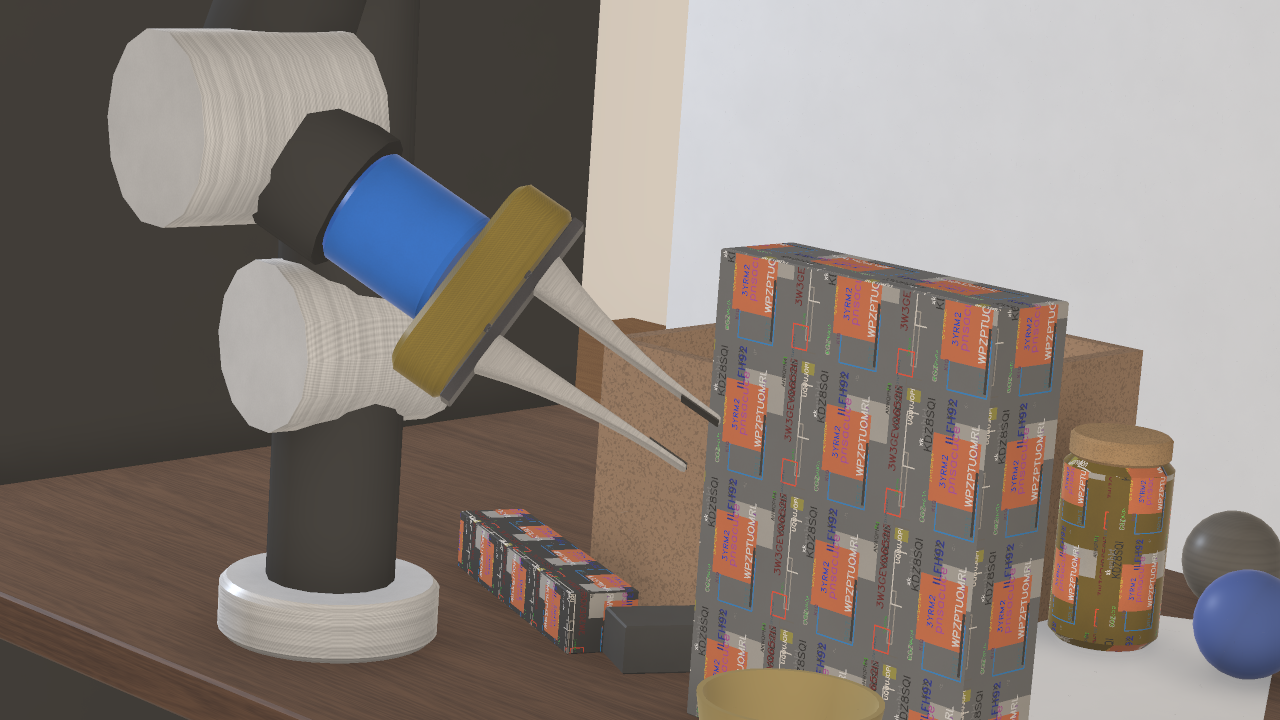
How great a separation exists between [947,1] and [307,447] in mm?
816

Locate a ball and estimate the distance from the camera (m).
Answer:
[1240, 624], 1.764 m

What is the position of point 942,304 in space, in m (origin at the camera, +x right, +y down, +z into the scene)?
(0.154, -0.028, 1.495)

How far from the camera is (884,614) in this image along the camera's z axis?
5.058 ft

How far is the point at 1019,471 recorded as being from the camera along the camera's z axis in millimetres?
1506

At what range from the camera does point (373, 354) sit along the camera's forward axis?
1.69 m

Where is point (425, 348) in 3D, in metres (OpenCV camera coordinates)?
(-0.106, -0.006, 1.461)

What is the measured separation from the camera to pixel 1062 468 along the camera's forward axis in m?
1.88

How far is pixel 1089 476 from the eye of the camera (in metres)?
1.82

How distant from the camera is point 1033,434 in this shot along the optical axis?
4.948ft

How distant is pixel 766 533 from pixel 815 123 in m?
0.87

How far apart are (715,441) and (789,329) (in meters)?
0.09

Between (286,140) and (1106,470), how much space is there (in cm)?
60.6

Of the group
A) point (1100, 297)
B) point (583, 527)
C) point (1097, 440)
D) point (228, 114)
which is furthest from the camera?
point (1100, 297)

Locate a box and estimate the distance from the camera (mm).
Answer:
[877, 480], 1537 mm

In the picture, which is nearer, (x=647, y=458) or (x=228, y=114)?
(x=228, y=114)

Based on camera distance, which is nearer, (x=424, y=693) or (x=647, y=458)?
(x=424, y=693)

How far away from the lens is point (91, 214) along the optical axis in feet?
6.80

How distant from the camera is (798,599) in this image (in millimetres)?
1585
